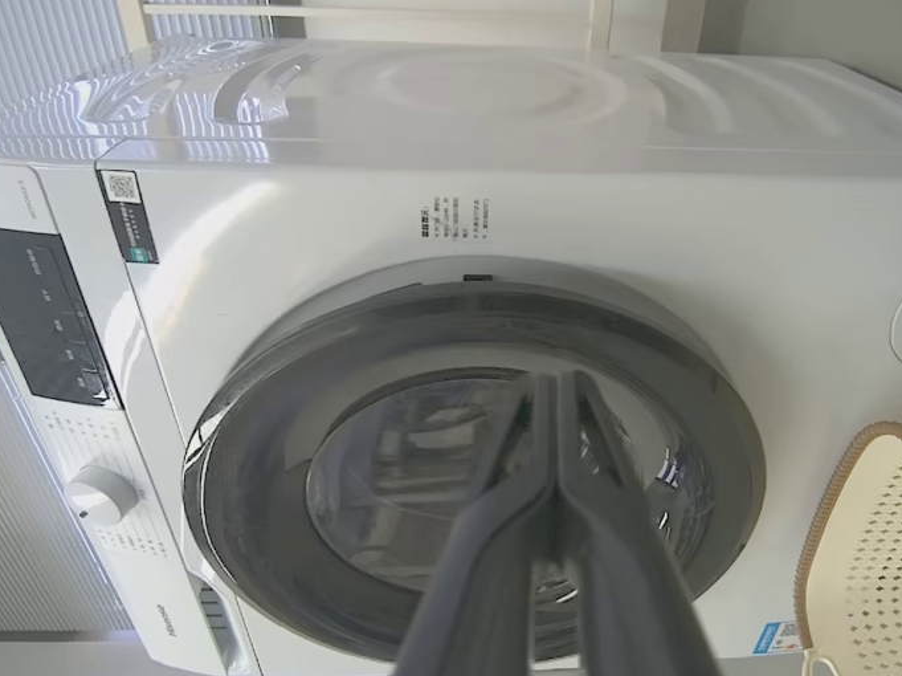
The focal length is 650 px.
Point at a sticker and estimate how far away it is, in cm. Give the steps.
Pixel: (456, 220)
Opposite edges: (419, 218), (490, 218)
Span in pixels = 490 - 419 = 71 px
Real span ≈ 4.5 cm
Depth = focal length * real span / span in pixels = 650 * 4.5 / 71 = 41.2 cm
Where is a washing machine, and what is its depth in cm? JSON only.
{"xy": [302, 233], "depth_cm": 41.2}
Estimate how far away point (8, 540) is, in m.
1.552
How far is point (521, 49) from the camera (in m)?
0.669
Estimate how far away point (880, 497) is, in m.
0.553
